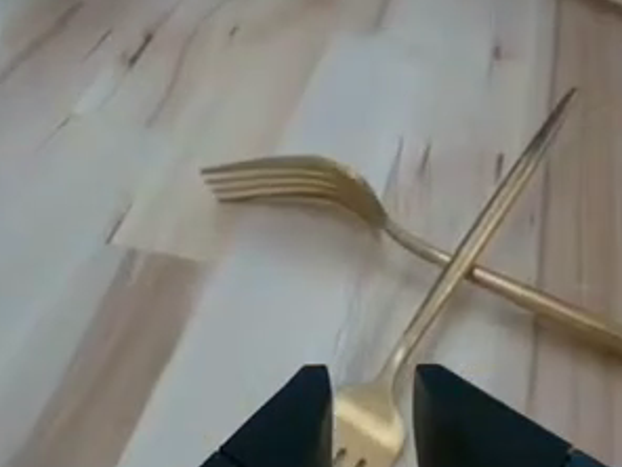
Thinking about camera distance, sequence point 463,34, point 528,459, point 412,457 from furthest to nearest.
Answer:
point 463,34
point 412,457
point 528,459

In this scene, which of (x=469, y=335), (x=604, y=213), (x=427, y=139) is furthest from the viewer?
(x=427, y=139)

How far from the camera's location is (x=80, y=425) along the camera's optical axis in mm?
175

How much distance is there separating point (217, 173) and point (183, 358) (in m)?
0.076

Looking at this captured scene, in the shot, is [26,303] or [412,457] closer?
[412,457]

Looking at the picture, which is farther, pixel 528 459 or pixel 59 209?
pixel 59 209

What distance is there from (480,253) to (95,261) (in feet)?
0.402

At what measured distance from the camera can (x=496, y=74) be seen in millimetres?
288

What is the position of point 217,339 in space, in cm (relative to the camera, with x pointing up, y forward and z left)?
(-3.1, 19.4, 2.7)

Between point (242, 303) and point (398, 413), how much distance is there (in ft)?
0.189

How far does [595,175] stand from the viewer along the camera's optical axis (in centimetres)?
24.1

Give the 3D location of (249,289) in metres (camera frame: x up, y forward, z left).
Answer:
(-0.017, 0.208, 0.019)

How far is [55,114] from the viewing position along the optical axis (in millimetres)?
273

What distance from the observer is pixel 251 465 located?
7.0 cm

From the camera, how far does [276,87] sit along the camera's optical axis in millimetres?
283

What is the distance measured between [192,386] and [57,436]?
3.7 cm

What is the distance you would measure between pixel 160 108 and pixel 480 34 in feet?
0.476

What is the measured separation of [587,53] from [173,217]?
0.633 ft

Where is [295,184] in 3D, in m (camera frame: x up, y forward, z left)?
(0.016, 0.230, 0.005)

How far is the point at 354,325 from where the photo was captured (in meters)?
0.197

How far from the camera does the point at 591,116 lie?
0.267 m

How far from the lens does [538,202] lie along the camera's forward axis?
9.14 inches

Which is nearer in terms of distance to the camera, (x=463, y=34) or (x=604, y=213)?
(x=604, y=213)
